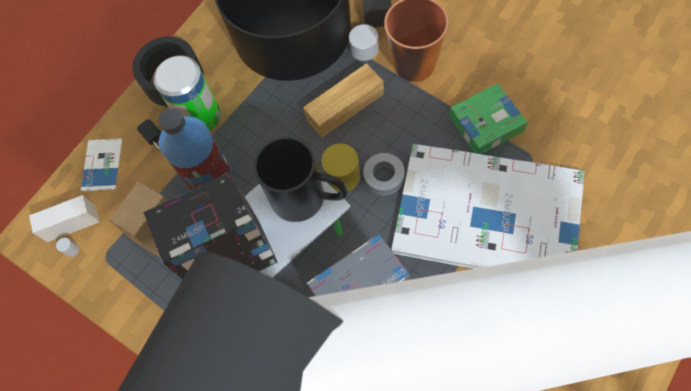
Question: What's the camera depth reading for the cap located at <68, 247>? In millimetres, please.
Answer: Roughly 902mm.

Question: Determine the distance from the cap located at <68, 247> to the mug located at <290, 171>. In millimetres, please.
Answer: Roughly 343mm.

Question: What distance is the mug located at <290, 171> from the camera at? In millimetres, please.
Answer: Roughly 836mm.

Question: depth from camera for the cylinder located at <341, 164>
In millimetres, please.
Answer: Roughly 883mm.

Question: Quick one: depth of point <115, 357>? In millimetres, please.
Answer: Roughly 1768mm.

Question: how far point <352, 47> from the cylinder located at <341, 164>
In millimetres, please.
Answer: Roughly 219mm.

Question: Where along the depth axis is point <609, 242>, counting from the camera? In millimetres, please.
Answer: Roughly 870mm.

